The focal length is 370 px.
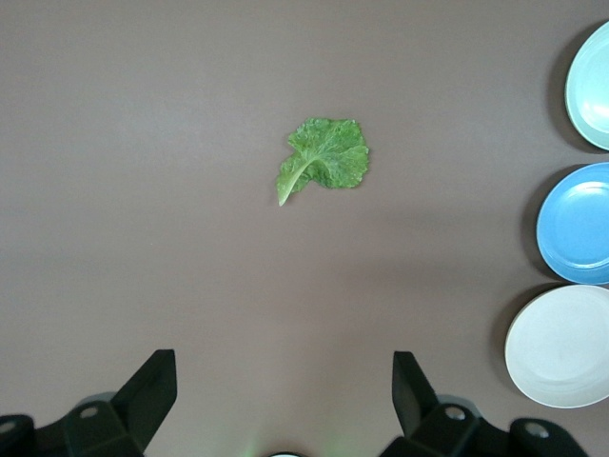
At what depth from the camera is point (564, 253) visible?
23.74 inches

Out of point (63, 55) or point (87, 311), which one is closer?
point (63, 55)

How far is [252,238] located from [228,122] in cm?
19.2

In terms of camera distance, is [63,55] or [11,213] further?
[11,213]

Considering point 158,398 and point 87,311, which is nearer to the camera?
point 158,398

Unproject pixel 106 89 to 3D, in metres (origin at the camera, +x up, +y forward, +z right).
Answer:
(0.228, 0.585, -0.322)

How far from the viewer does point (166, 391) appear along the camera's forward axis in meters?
0.142

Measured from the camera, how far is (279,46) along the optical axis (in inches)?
22.35

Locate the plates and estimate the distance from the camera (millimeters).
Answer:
(579,227), 595 millimeters

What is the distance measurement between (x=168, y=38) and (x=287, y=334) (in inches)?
20.54

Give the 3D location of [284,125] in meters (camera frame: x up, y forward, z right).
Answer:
(0.171, 0.589, -0.037)

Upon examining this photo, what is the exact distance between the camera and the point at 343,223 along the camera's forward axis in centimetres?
61.5

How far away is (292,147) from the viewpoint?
23.35 inches

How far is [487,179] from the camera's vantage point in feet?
1.958

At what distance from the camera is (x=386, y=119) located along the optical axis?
0.584m

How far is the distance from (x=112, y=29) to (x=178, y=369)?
57.9 centimetres

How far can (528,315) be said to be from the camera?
0.622 m

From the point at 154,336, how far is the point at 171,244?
17.5 cm
